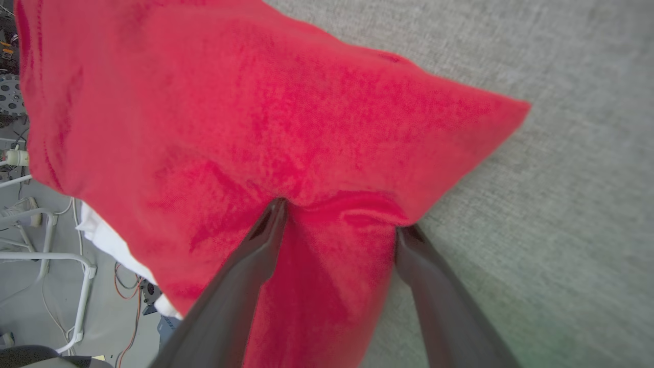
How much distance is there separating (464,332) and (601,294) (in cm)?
4.8

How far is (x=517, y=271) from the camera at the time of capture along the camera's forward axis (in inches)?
3.10

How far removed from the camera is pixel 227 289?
0.066 meters

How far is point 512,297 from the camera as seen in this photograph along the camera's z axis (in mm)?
79

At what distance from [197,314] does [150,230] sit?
0.096 meters

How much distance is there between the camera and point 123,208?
14.2cm

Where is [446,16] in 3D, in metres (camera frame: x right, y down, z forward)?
(0.042, -0.058, 0.085)

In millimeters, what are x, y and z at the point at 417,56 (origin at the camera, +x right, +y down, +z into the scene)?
(34, -47, 91)

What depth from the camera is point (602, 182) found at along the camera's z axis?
6.7 centimetres

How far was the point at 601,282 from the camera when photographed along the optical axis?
67mm

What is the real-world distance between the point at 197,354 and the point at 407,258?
0.061 metres

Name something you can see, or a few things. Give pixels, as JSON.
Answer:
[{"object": "garment", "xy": [256, 128]}]

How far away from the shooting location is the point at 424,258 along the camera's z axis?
75 millimetres

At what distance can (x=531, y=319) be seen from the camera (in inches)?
2.96

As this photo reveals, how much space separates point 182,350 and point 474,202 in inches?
3.69
